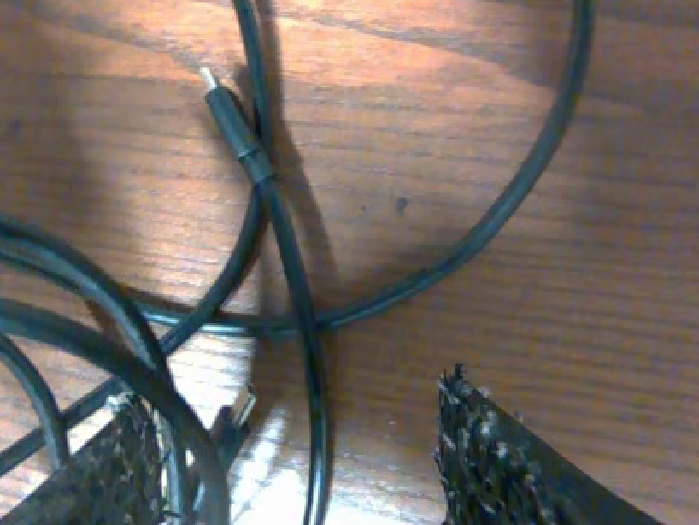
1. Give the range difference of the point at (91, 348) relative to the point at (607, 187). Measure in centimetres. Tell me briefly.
I'd say -5.8 cm.
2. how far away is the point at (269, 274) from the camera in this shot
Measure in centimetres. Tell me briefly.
Estimated at 13.6 cm.
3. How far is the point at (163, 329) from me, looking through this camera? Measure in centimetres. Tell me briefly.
Around 13.7 cm.
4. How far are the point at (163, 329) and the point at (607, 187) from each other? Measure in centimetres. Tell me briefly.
Roughly 11.1 cm.
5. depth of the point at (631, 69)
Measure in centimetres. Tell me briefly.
That's 13.5 cm.
